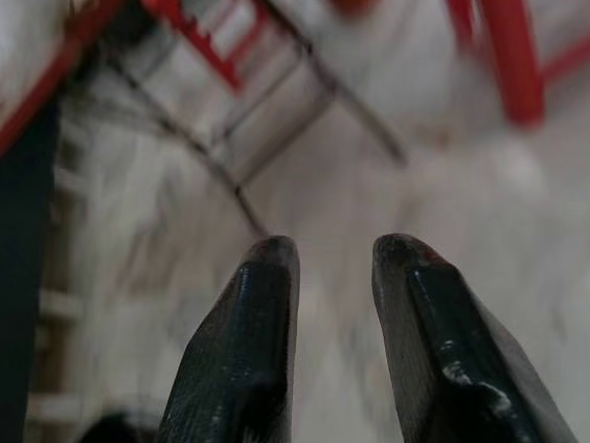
1. Say how far the surface at 581,111 is from the surface at 54,46. Use inches. A rough figure will do. Format: JSON
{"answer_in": 36}
2. Find which of the surface at 54,46 and the surface at 393,212 lies farther from the camera. Format: JSON
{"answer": "surface at 393,212"}
3. Say the depth of the surface at 166,18. Use inches. A rough figure will do. Format: JSON
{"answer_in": 36}
4. Of the surface at 444,267 and the surface at 485,183, which lies nearer to the camera? Format: JSON
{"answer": "surface at 444,267"}
5. The surface at 581,111 is how far from the camera in inches? A rough figure will do. Format: JSON
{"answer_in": 32}
6. How far is the surface at 557,301 from me, looking through this camera in inches? A rough figure will do. Format: JSON
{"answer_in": 29}
7. Can you estimate how far the surface at 485,183 is from the surface at 166,18 in inches? A rough figure will do. Format: JSON
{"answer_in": 30}
